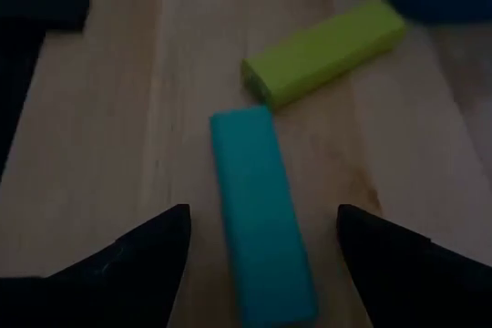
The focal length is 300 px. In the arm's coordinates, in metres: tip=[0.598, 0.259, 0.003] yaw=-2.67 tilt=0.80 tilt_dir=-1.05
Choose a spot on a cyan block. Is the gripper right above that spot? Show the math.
Cyan block: at (261, 214)
Spot straight below the gripper: (266, 215)
Gap right in the image ≈ -0.001 m
Gap up in the image ≈ -0.003 m
Image right, in the arm's axes = (cos(yaw), sin(yaw)) = (cos(-2.67), sin(-2.67)) = (-0.891, -0.454)
Image up, in the arm's axes = (-sin(yaw), cos(yaw)) = (0.454, -0.891)
Move = gap right × image right + gap up × image up = -0.001 × (-0.891, -0.454) + (-0.003) × (0.454, -0.891) = (0.000, 0.003) m
Target = tip + move = (0.598, 0.259) + (0.000, 0.003) = (0.598, 0.262) m
Length of the move = √(0.000² + 0.003²) = 0.003 m
Lined up (within 0.02 m)? 0.003 < 0.02, so yes
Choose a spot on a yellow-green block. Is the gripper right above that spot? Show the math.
Yellow-green block: at (325, 51)
Spot straight below the gripper: (266, 215)
Gap right in the image ≈ 0.029 m
Gap up in the image ≈ 0.070 m
Image right, in the arm's axes = (cos(yaw), sin(yaw)) = (cos(-2.67), sin(-2.67)) = (-0.891, -0.454)
Image up, in the arm's axes = (-sin(yaw), cos(yaw)) = (0.454, -0.891)
Move = gap right × image right + gap up × image up = 0.029 × (-0.891, -0.454) + 0.070 × (0.454, -0.891) = (0.006, -0.076) m
Target = tip + move = (0.598, 0.259) + (0.006, -0.076) = (0.604, 0.183) m
Length of the move = √(0.006² + (-0.076)²) = 0.076 m
Lined up (within 0.02 m)? 0.076 ≥ 0.02, so no
